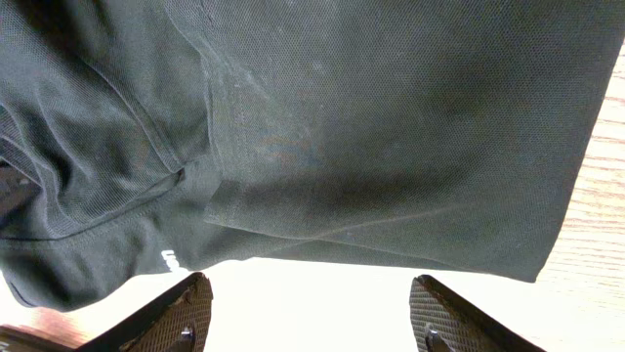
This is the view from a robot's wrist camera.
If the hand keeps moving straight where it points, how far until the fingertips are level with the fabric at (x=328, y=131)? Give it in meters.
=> 0.090
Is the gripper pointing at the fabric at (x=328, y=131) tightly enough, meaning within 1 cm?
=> No.
